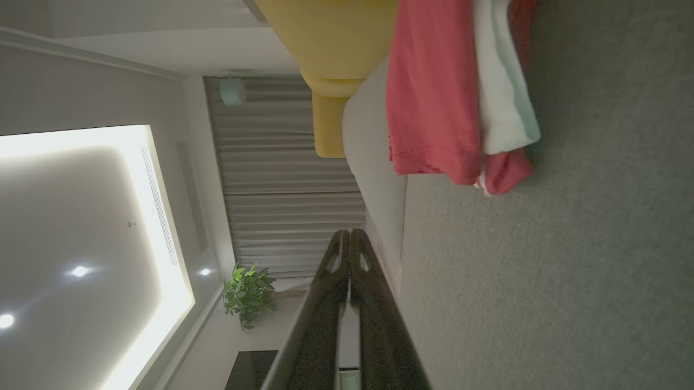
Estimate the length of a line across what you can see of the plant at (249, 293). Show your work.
True size ≈ 76.4 cm
Opposite edges: (226, 312), (270, 277)
Apparent size = √((270 - 226)² + (312 - 277)²) = 56 px
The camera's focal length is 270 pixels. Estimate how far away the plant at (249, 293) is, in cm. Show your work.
Depth = focal length × true size / apparent size = 270 × 76.4 / 56 = 368.4 cm
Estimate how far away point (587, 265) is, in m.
0.121
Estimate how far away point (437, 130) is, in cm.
18.8
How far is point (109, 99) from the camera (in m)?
2.224
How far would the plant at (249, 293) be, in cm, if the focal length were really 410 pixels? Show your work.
Depth = focal length × true size / apparent size = 410 × 76.4 / 56 = 559.4 cm
